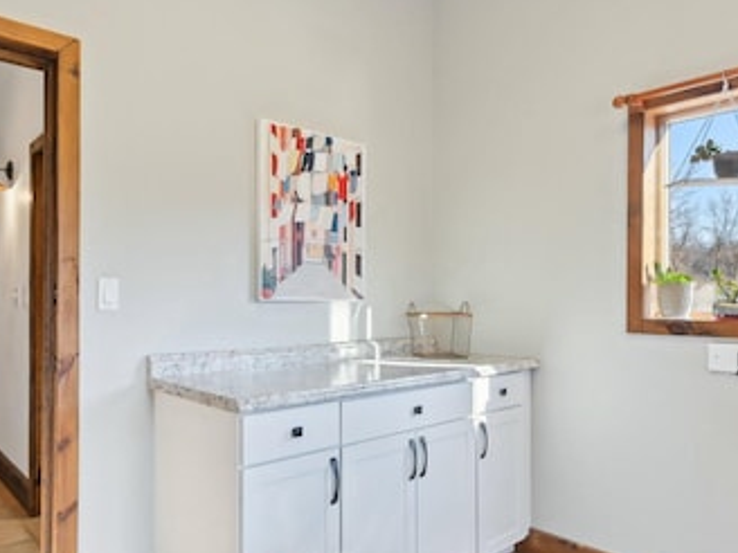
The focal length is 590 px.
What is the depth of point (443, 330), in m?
2.926
